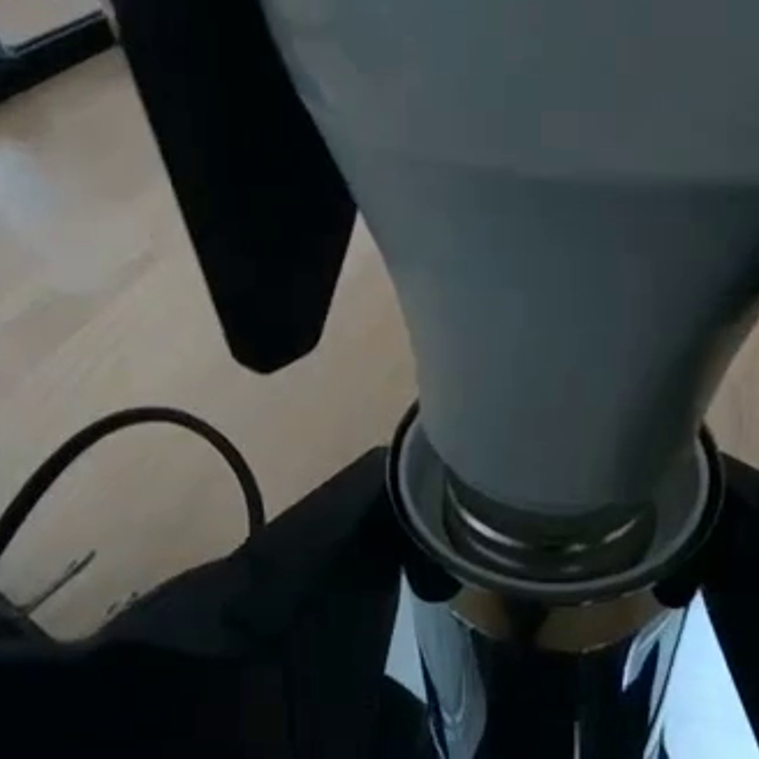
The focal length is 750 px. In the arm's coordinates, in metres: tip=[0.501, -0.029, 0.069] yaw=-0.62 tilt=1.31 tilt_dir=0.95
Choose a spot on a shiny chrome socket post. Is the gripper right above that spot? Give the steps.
Shiny chrome socket post: at (547, 619)
Spot straight below the gripper: (530, 722)
Gap right in the image ≈ -0.002 m
Gap up in the image ≈ -0.027 m, ignoring height (the point only appears above the landing spot because of the viewpoint)
Image right, in the arm's axes = (cos(yaw), sin(yaw)) = (cos(-0.62), sin(-0.62)) = (0.814, -0.581)
Image up, in the arm's axes = (-sin(yaw), cos(yaw)) = (0.581, 0.814)
Move = gap right × image right + gap up × image up = -0.002 × (0.814, -0.581) + (-0.027) × (0.581, 0.814) = (-0.017, -0.021) m
Target = tip + move = (0.501, -0.029) + (-0.017, -0.021) = (0.484, -0.050) m
Length of the move = √((-0.017)² + (-0.021)²) = 0.027 m
Lined up (within 0.02 m)? 0.027 ≥ 0.02, so no
